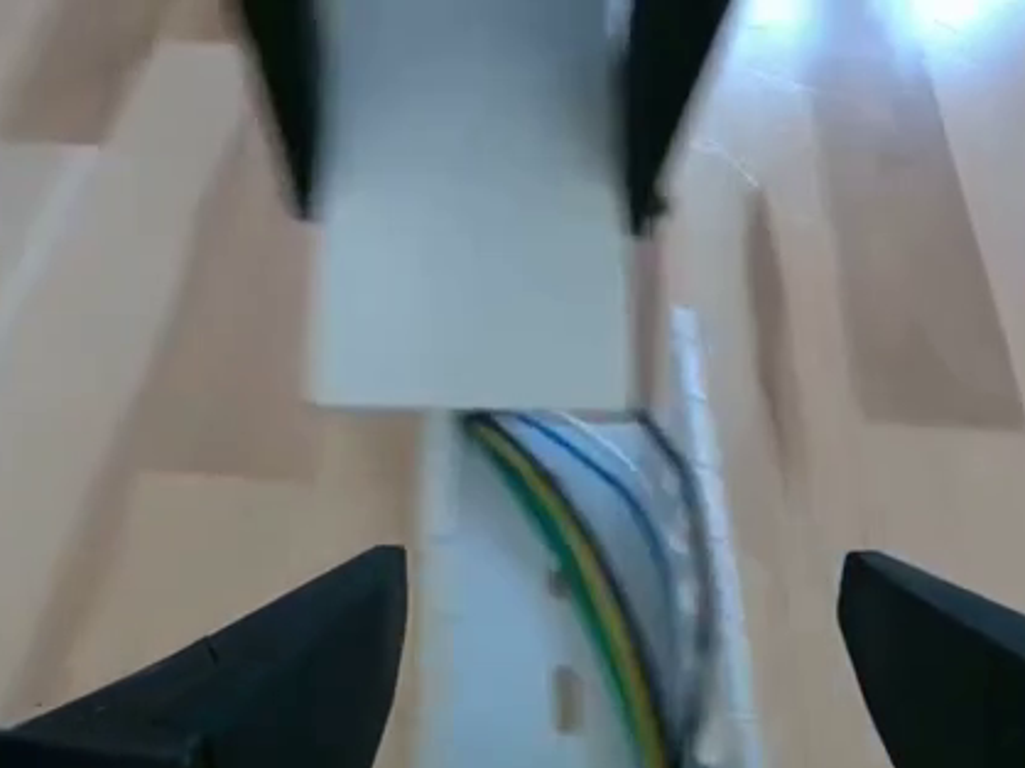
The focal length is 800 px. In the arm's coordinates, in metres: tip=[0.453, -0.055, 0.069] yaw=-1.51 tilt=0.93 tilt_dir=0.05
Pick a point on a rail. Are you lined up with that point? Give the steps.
Rail: pixel (501, 712)
Spot straight below the gripper: (601, 726)
Gap right in the picture ≈ -0.022 m
Gap up in the picture ≈ 0.003 m
Picture right, in the arm's axes = (cos(yaw), sin(yaw)) = (cos(-1.51), sin(-1.51)) = (0.061, -0.998)
Picture up, in the arm's axes = (-sin(yaw), cos(yaw)) = (0.998, 0.061)
Move = gap right × picture right + gap up × picture up = -0.022 × (0.061, -0.998) + 0.003 × (0.998, 0.061) = (0.002, 0.022) m
Target = tip + move = (0.453, -0.055) + (0.002, 0.022) = (0.455, -0.033) m
Distance to move = √(0.002² + 0.022²) = 0.022 m
Lined up (within 0.02 m)? 0.022 ≥ 0.02, so no
